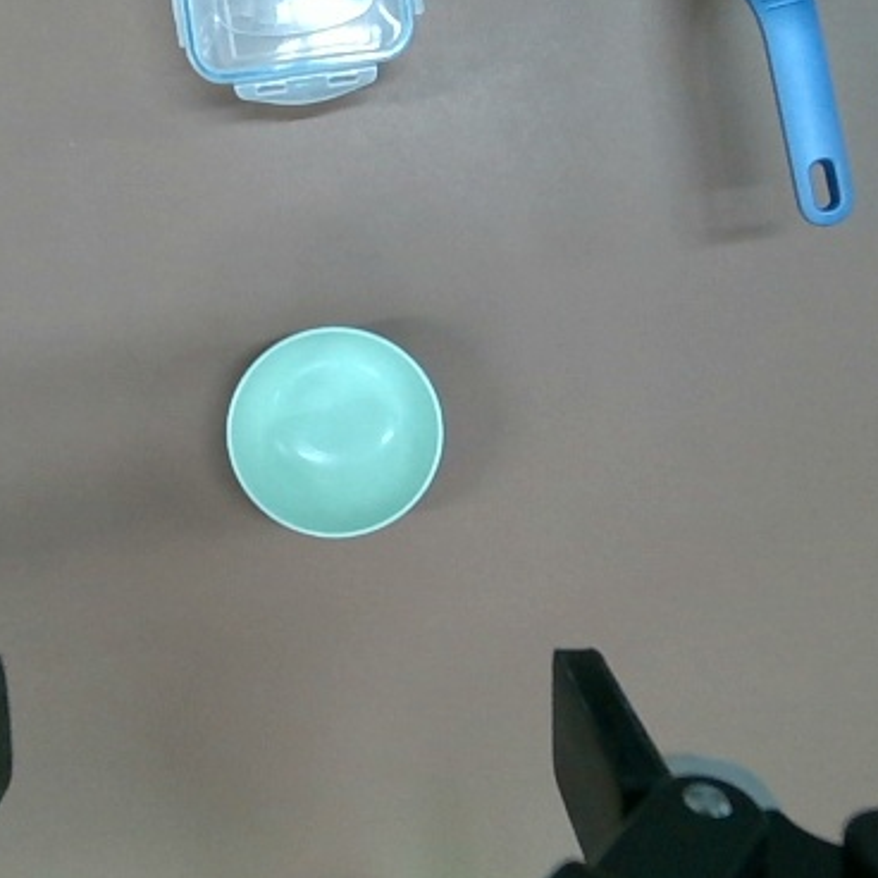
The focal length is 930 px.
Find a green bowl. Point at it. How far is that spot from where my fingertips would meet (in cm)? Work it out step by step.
Where the fingertips would meet: at (281, 669), depth ≈ 16.4 cm
Green bowl: at (337, 433), depth ≈ 61.8 cm
Forward = object depth - fingertip depth = 61.8 - 16.4 = 45.4 cm
Right of the fingertips ≈ 0.8 cm
Down from the fingertips ≈ 0.7 cm
Distance = √(forward² + right² + down²) = √(45.4² + 0.8² + 0.7²) = 45.4 cm
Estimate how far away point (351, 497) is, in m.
0.608
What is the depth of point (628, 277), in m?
0.605
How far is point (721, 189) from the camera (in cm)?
59.5
